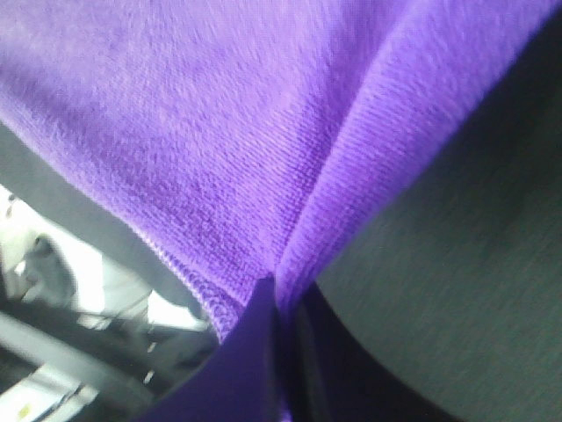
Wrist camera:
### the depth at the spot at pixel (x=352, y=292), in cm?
22.1 cm

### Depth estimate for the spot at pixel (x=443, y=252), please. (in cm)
18.6 cm

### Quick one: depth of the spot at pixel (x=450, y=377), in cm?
20.9 cm

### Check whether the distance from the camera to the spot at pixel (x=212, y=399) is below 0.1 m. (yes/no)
Yes

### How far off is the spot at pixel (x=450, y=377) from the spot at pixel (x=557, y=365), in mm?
47 mm

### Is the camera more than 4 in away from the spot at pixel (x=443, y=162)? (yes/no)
Yes

